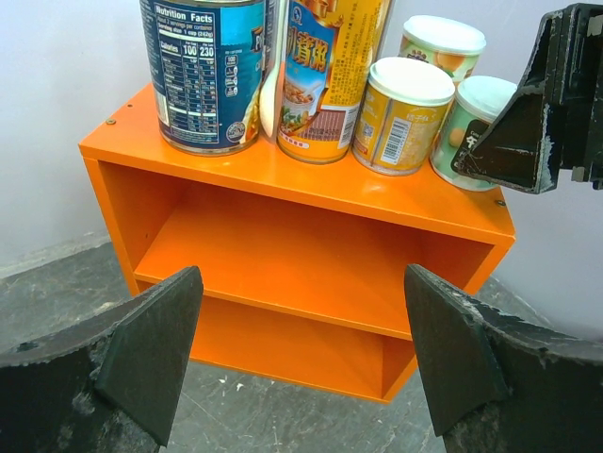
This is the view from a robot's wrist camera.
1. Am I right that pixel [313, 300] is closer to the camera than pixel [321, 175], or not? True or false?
False.
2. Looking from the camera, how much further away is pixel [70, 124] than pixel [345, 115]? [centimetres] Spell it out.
Twenty-two centimetres.
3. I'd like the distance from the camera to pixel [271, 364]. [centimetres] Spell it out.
Fifty-two centimetres.
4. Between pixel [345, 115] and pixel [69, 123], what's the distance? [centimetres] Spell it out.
Forty-three centimetres.
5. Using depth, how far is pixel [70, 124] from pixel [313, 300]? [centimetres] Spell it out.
Forty-two centimetres.
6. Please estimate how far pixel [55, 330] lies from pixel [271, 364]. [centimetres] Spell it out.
Thirty-two centimetres.
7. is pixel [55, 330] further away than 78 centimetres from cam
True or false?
False.
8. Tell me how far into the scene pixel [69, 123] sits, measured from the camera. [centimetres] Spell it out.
Fifty centimetres.
